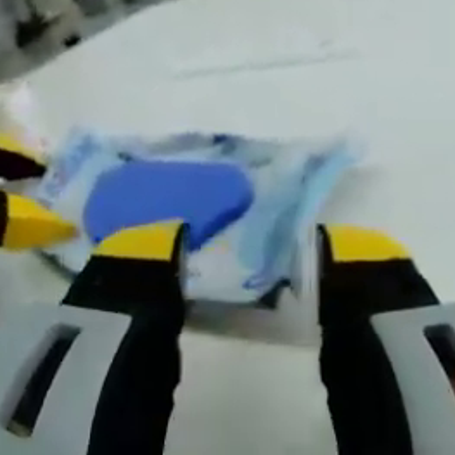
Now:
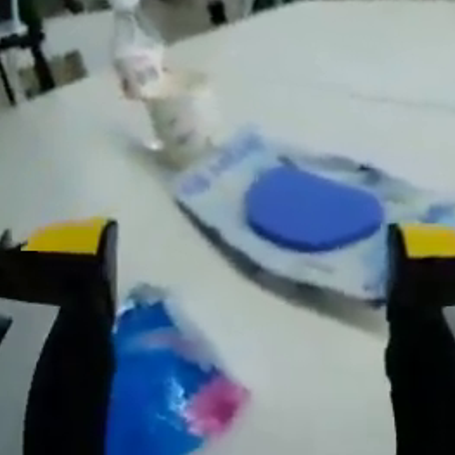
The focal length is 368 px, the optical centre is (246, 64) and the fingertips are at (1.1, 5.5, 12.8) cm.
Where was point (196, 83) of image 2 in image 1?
[15, 91]
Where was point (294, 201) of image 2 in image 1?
[141, 199]
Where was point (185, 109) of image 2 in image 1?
[4, 122]
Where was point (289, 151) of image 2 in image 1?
[131, 144]
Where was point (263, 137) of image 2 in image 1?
[99, 136]
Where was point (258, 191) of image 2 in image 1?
[98, 199]
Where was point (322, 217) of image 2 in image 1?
[177, 208]
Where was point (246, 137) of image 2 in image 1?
[80, 141]
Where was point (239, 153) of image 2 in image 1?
[74, 161]
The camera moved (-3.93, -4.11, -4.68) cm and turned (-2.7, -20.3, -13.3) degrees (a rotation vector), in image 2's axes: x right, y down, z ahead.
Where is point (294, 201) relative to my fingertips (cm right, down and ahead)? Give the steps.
Same point in image 1: (141, 199)
Lens distortion: too large to triangulate
Depth ≈ 25.3 cm
Right of the camera ≈ 3.6 cm
Down from the camera ≈ 10.0 cm
From the fingertips = (right, down, depth) - fingertips = (3.6, 10.0, 25.3) - (1.1, 5.5, 12.8) = (2.5, 4.5, 12.5) cm
Would the fingertips close on that exact spot? no
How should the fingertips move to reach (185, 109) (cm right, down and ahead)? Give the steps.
Same point in image 1: (4, 122)
Lens distortion: large, but it has little effect on this depth
Without the rotation = (4, 122) rotated by (2.7, 20.3, 13.3) degrees = (157, 62)
Parallax in y = 62 - 109 = -47 px
Pixels from centre = 62 - 64 = -2 px
Depth = (focal length · move down - pixels from centre · move ahead) / parallax = (368 · (-4.11) - (-2) · (-4.68)) / (-47) = (-1512.48 - 9.36) / (-47) = -1521.84 / (-47) = 32.4 cm
Right of the camera ≈ -5.4 cm
Down from the camera ≈ 4.1 cm
From the fingertips = (right, down, depth) - fingertips = (-5.4, 4.1, 32.4) - (1.1, 5.5, 12.8) = (-6.5, -1.4, 19.6) cm
Would the fingertips close on that exact spot? no
